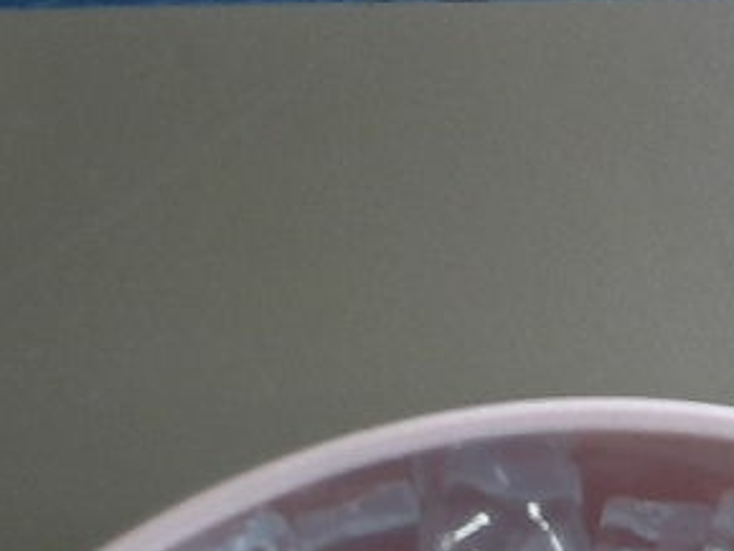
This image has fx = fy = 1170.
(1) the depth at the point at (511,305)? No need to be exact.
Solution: Along the camera's viewing axis, the point at (511,305) is 0.23 meters out.
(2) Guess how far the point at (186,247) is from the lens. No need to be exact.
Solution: From the viewpoint of this photo, the point at (186,247) is 0.23 meters away.
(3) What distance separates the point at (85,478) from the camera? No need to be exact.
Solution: From the look of it, the point at (85,478) is 0.23 meters from the camera.
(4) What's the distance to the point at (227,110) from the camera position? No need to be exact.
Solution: The point at (227,110) is at a depth of 0.23 meters.
